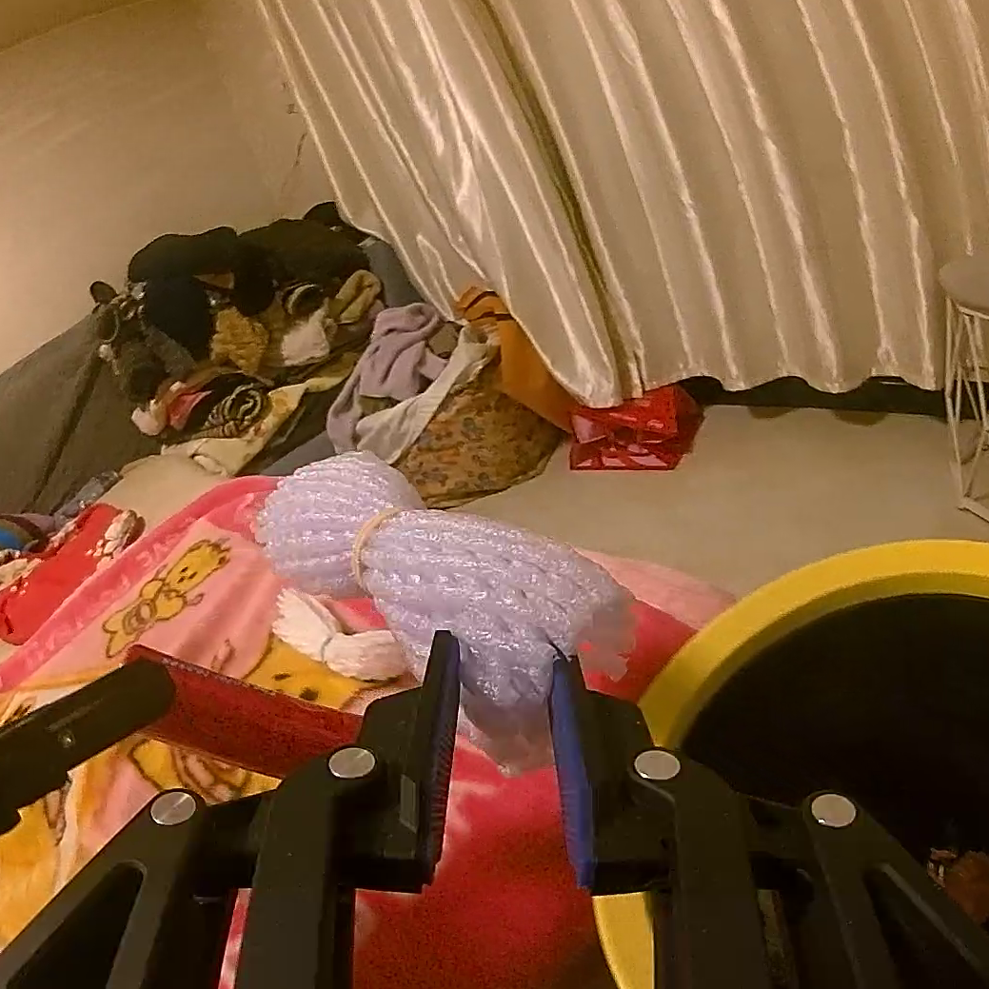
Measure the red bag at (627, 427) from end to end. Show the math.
Real size ≈ 34.3 cm
Endpoints: (572, 427), (698, 427)
Apparent size = 698 - 572 = 126 px
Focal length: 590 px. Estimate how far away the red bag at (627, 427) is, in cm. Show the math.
Depth = focal length × real size / apparent size = 590 × 34.3 / 126 = 160.6 cm
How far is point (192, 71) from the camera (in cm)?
196.7
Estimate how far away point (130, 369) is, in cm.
153.2
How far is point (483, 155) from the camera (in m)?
1.298
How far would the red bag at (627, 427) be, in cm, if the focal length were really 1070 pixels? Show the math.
Depth = focal length × real size / apparent size = 1070 × 34.3 / 126 = 291.3 cm
